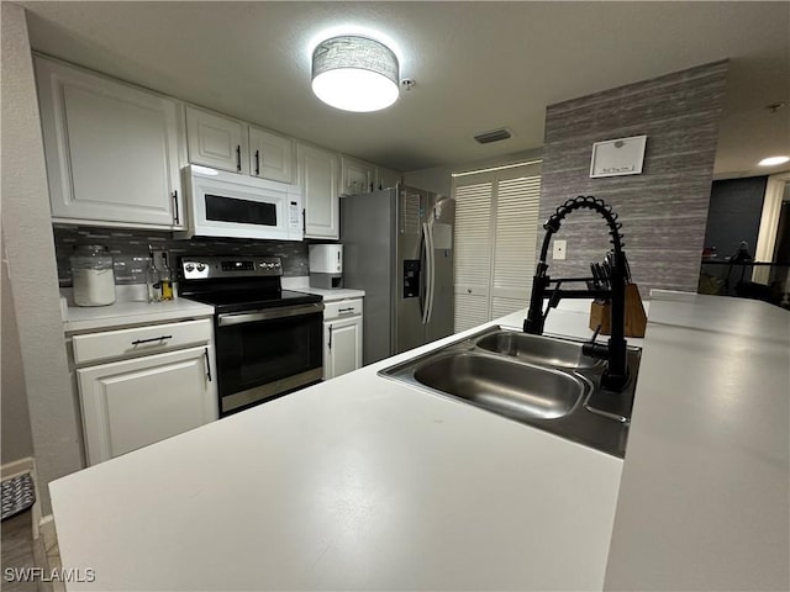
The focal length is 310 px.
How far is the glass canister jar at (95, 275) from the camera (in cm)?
165.3
